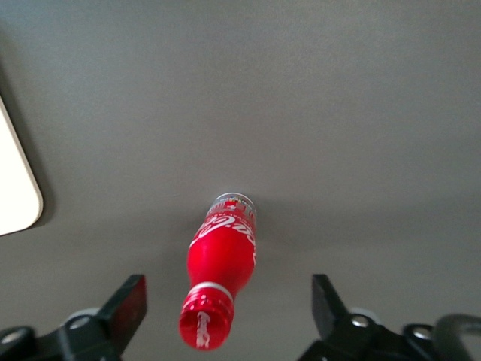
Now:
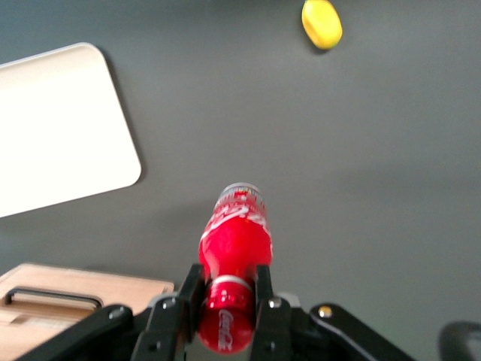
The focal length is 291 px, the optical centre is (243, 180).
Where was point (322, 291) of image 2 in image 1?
out of view
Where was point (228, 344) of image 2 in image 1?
moved
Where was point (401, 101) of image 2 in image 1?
out of view
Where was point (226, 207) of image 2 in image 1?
moved
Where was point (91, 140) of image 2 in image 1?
out of view
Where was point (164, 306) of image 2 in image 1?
on the gripper
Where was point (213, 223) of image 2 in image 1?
moved
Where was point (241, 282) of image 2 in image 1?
moved
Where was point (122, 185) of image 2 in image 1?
[10, 228]
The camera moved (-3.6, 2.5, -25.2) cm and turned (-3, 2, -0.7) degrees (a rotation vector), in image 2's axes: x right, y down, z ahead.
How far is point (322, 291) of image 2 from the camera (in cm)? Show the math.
In image 1: out of view, so can't triangulate
Depth ≈ 63.2 cm
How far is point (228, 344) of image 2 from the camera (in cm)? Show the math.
In image 1: it moved, so can't triangulate
Depth ≈ 11.7 cm
